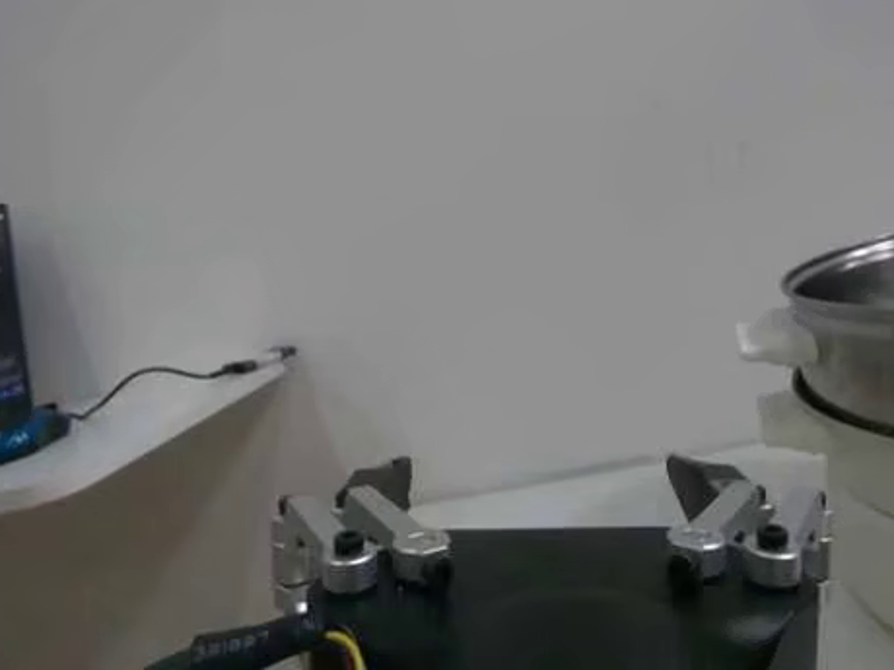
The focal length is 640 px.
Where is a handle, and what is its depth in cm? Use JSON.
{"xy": [776, 340], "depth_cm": 41.1}
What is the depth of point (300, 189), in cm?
74.4
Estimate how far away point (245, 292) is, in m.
0.78
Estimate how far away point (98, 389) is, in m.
0.82
